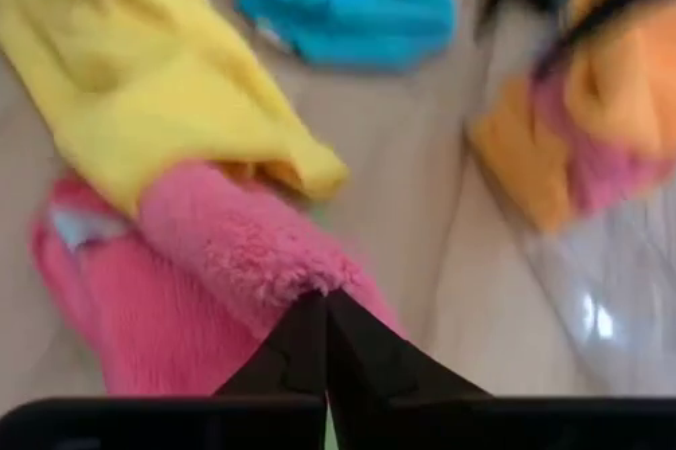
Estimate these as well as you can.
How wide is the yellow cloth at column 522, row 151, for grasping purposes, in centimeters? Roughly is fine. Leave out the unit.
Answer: 5
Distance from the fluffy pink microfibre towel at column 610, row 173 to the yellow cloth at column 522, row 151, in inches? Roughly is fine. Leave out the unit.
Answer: 2
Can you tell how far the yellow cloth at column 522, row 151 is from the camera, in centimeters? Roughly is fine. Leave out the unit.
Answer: 30
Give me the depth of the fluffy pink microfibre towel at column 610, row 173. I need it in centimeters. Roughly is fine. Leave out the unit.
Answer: 27
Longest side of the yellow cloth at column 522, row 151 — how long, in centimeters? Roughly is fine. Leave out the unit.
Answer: 10
